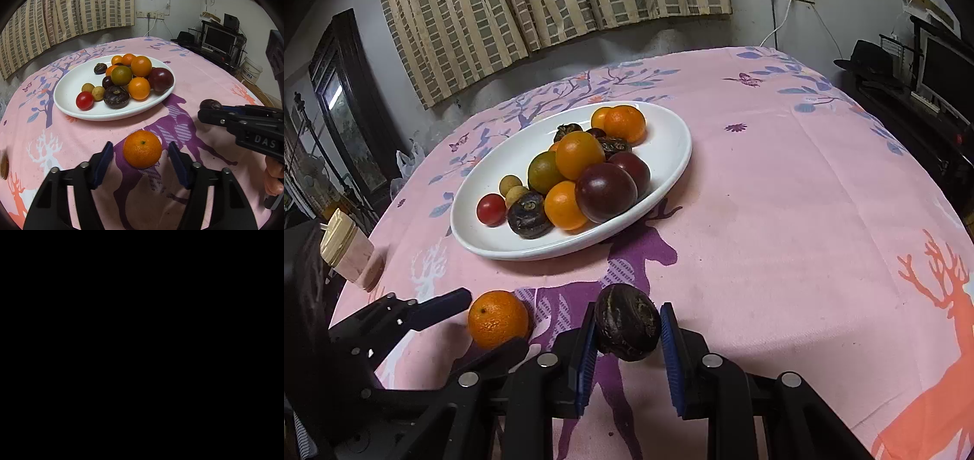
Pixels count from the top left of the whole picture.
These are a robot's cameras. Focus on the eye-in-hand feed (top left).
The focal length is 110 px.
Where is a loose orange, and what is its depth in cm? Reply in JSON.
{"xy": [142, 148], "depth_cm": 10.7}
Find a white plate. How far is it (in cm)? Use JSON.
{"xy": [70, 88], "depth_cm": 21.1}
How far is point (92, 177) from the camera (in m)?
0.065
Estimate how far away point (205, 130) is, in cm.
15.4
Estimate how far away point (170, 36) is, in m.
1.031
